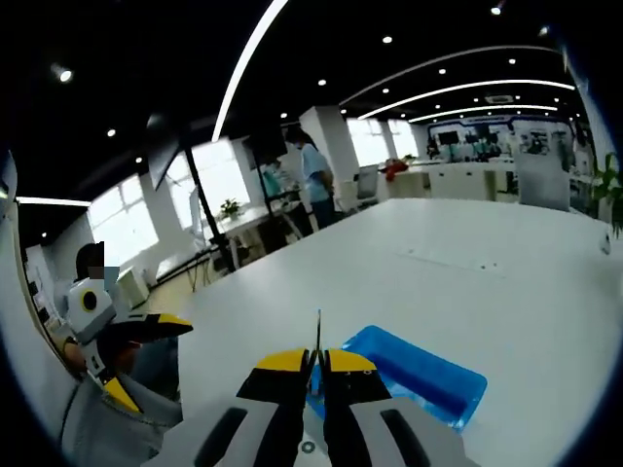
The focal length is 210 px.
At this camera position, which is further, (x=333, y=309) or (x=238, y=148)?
(x=238, y=148)

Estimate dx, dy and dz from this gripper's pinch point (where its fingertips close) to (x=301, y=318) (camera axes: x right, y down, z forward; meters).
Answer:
(-0.028, 0.071, 0.250)

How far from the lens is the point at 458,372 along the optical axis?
0.133 meters

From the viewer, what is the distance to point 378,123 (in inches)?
202.11

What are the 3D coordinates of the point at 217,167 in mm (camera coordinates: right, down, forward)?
(-2076, -1754, 3856)

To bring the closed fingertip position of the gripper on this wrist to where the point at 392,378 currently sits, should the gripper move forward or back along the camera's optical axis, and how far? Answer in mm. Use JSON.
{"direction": "forward", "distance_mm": 75}

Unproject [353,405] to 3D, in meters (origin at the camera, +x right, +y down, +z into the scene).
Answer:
(0.013, 0.051, 0.053)

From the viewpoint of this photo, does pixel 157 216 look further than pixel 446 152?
No

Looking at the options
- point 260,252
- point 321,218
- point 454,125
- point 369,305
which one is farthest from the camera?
point 454,125

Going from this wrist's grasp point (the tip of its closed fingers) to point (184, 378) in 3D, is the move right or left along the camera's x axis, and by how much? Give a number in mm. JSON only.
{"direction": "left", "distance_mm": 241}

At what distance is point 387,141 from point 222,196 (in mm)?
4860

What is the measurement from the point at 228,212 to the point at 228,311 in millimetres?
2722

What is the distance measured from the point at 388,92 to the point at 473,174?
3160 millimetres

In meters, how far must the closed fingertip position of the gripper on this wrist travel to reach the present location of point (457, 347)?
0.214

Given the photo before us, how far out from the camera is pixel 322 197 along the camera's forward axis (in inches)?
83.27

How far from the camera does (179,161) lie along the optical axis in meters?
3.408

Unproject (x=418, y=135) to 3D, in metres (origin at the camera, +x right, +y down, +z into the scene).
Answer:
(3.404, -3.702, 5.353)

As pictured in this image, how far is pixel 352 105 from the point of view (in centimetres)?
398.3

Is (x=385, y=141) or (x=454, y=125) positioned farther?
(x=385, y=141)

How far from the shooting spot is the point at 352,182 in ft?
10.507

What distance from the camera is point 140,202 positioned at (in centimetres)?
311.4

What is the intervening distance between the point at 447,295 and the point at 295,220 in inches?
88.08

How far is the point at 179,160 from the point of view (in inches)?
133.90

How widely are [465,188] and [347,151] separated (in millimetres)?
2771

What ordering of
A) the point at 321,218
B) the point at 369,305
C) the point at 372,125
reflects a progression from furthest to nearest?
the point at 372,125
the point at 321,218
the point at 369,305

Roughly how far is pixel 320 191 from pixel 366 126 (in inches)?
167.17

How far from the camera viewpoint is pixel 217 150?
3.777 m
